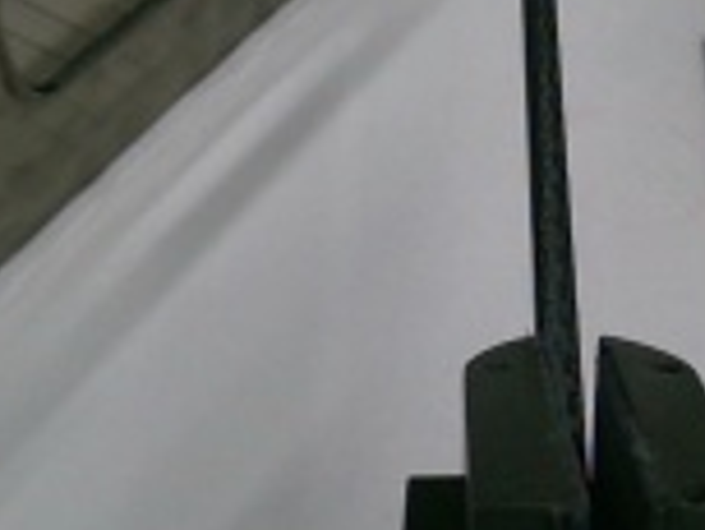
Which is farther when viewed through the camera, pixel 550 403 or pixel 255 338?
pixel 255 338

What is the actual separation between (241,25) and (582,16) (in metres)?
0.091

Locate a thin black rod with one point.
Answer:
(541, 103)

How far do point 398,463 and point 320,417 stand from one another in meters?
0.018

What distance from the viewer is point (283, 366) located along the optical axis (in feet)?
0.667

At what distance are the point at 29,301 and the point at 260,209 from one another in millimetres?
51

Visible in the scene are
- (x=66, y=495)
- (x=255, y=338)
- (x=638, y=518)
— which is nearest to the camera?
(x=638, y=518)

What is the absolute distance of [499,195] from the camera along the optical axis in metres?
0.233

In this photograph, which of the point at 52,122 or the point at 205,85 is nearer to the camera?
the point at 52,122

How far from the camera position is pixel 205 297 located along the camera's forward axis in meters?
0.213

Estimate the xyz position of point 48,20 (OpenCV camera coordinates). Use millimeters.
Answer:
(-71, -57, 257)

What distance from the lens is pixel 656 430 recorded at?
0.269 ft

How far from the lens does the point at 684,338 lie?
8.23 inches

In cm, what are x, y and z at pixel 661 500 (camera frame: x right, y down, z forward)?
(2.3, 1.8, 7.3)

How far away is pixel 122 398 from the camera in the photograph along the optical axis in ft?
0.651

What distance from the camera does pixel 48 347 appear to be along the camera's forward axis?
20.5 centimetres

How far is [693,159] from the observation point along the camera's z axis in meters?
0.241

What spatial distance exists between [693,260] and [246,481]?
11.1 cm
